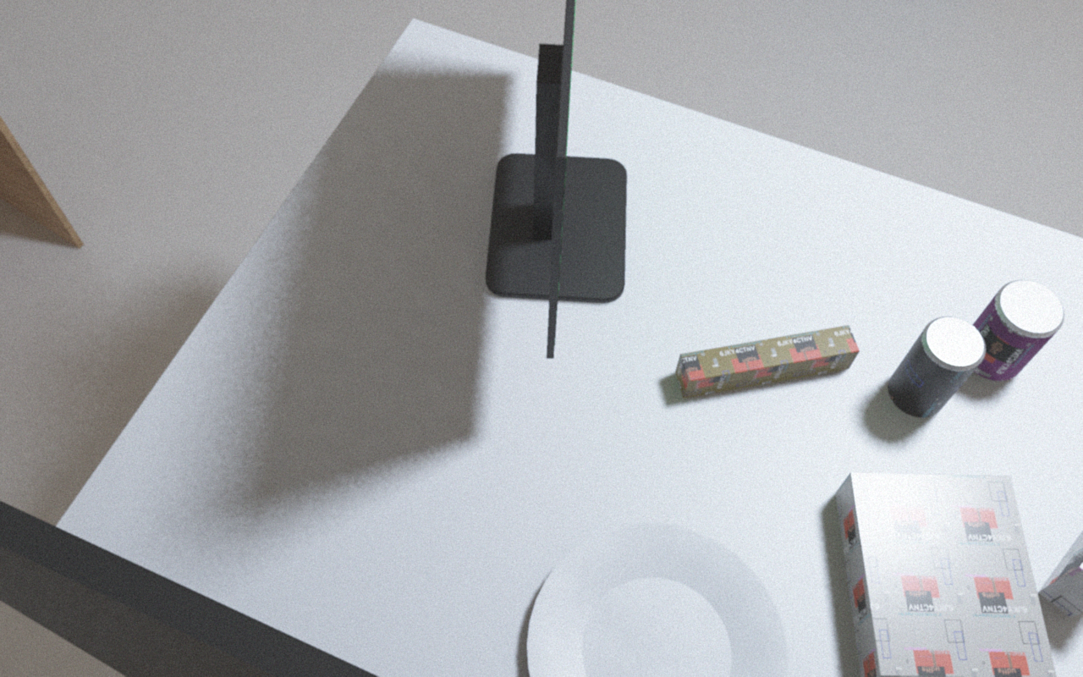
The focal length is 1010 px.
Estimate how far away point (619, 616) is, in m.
1.022
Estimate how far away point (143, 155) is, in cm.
236.8
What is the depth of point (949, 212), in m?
1.291
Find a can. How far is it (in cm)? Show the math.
Pixel: (936, 366)
Edges: (910, 348), (960, 386)
Apparent size = √((960 - 910)² + (386 - 348)²) = 63 px
Real size ≈ 6.4 cm
Depth = focal length · real size / apparent size = 1010 · 6.4 / 63 = 102.6 cm
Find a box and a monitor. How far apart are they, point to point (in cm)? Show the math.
Box: pixel (766, 360), depth ≈ 112.7 cm
Monitor: pixel (583, 207), depth ≈ 127.1 cm
Gap in the image plane ≈ 27.5 cm
Depth gap = 127.1 - 112.7 = 14.4 cm
Distance = √(gap in the image plane² + depth gap²) = √(27.5² + 14.4²) = 31.0 cm
